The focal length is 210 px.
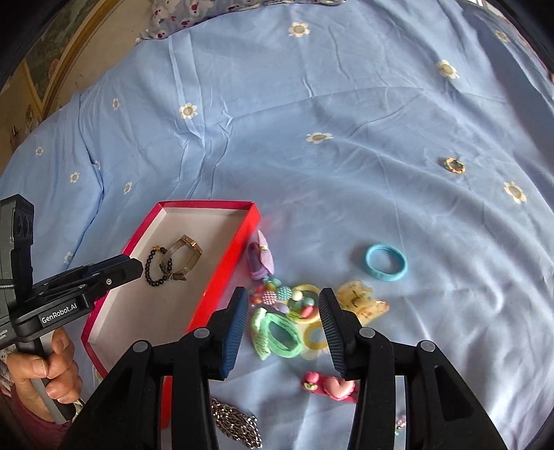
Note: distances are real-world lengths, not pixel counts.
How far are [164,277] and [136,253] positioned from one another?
0.106 meters

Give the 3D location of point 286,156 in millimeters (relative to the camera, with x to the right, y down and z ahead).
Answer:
(8, -128, 322)

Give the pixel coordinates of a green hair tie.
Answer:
(277, 334)

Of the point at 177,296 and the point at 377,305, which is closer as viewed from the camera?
the point at 377,305

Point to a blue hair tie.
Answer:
[386, 261]

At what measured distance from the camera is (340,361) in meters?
0.072

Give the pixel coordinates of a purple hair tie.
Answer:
[261, 261]

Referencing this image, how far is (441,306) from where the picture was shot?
0.132m

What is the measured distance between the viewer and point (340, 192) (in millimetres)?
232

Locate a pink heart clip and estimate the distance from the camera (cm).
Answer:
[332,385], 11.9 cm

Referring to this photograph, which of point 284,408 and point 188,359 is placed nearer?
point 188,359

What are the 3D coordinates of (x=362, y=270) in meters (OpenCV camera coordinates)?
(0.073, 0.030, 0.181)

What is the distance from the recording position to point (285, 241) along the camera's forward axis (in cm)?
23.2

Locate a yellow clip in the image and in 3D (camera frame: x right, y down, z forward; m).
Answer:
[360,301], at (0.059, 0.047, 0.146)

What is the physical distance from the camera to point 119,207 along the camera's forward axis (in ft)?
1.600

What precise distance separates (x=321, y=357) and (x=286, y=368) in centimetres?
3.0

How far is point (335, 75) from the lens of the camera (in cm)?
32.5

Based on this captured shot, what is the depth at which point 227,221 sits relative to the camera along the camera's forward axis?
0.925 feet

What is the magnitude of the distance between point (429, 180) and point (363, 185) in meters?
0.084

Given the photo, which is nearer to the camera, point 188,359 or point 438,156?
point 188,359

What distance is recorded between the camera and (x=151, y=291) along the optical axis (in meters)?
0.245

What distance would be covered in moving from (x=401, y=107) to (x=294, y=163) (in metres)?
0.235

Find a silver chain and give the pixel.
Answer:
[235, 425]
